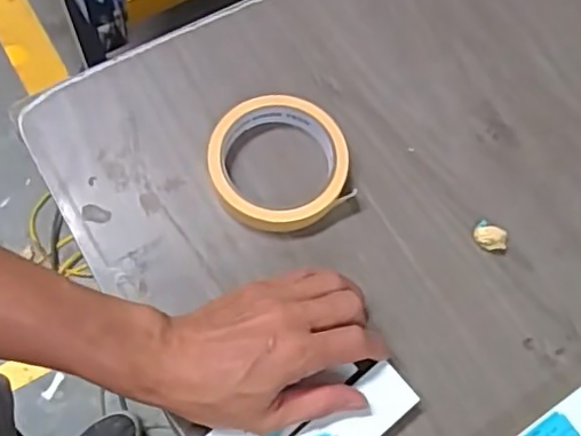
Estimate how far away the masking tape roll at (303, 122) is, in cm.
47.4
